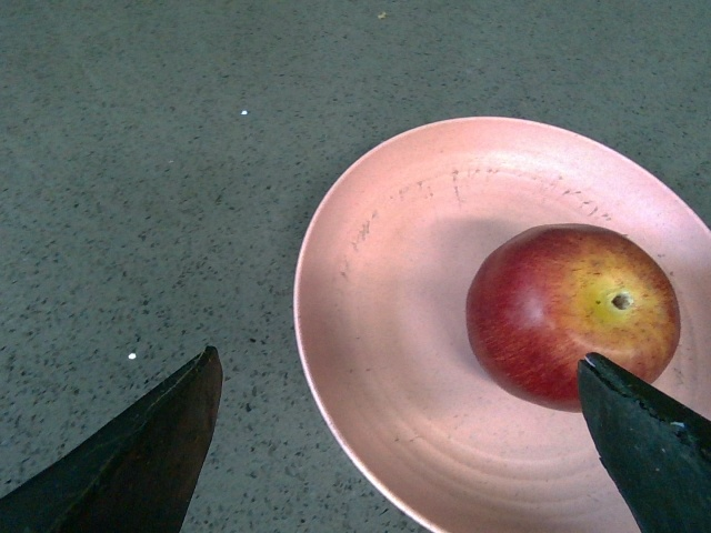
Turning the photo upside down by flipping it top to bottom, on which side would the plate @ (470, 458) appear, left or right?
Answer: Right.
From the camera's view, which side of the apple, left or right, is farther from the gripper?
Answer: Right.
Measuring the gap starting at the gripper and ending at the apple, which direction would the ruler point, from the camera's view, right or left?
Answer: Right.
